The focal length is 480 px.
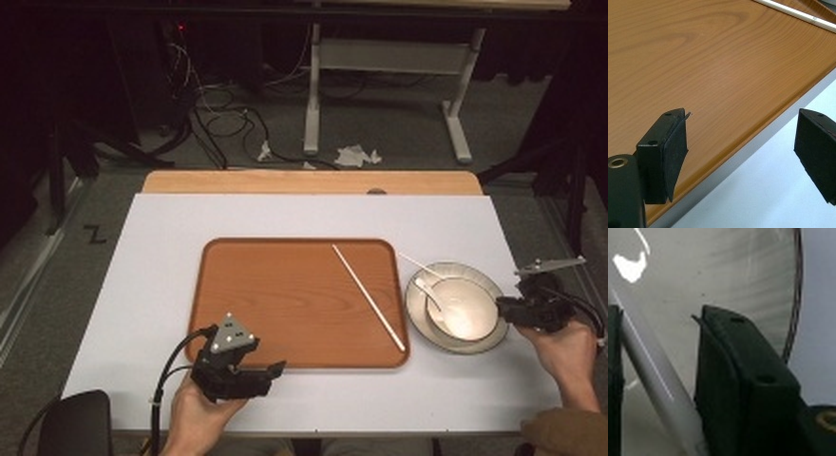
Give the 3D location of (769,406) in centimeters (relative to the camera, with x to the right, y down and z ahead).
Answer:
(0.7, 1.0, 7.6)

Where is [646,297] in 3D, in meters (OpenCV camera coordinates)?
(-0.022, -0.013, 0.135)

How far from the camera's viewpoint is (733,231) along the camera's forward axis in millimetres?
132

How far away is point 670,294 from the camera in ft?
0.44

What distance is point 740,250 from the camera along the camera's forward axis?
13.1cm

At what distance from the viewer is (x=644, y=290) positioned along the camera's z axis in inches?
5.33

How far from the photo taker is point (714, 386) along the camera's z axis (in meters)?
0.09

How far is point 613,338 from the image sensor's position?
8.4 cm

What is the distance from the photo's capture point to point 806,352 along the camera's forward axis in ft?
0.50

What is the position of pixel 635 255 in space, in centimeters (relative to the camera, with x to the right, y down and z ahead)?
(-2.5, -2.5, 13.7)

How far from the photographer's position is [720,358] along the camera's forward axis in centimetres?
8.5

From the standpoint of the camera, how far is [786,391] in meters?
0.08
